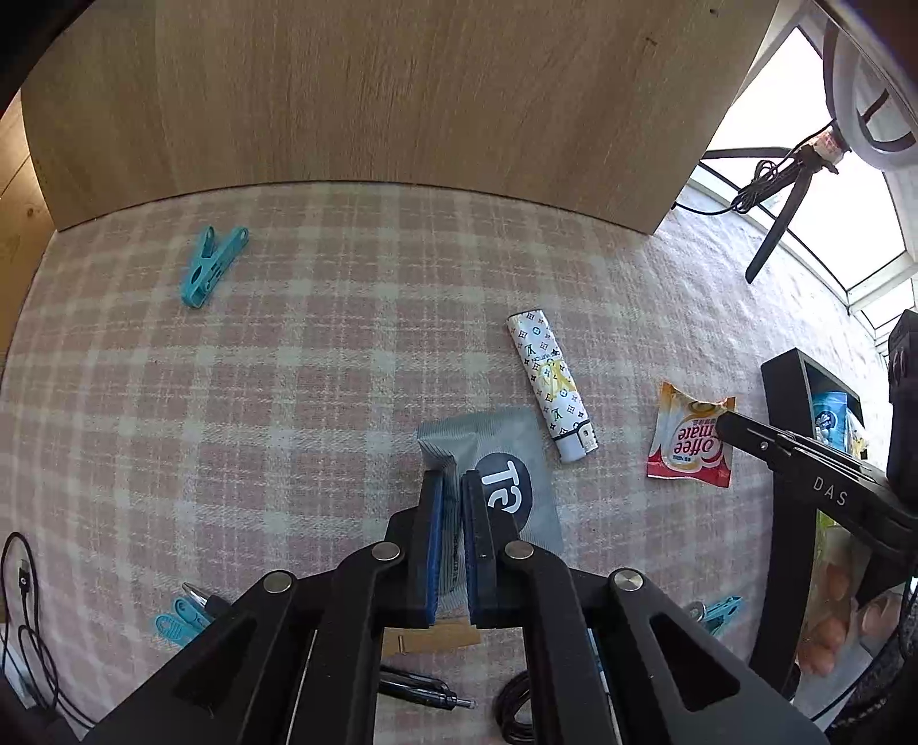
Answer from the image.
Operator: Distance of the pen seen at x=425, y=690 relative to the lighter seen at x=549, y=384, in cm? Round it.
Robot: approx 16 cm
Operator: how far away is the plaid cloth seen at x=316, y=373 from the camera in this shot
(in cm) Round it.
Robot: Somewhere near 16 cm.
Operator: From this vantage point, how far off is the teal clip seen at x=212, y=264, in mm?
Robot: 149 mm or so.
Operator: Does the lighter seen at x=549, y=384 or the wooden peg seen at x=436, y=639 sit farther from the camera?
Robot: Farther: the lighter
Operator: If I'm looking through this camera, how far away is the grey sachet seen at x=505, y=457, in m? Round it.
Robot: About 0.16 m from the camera.
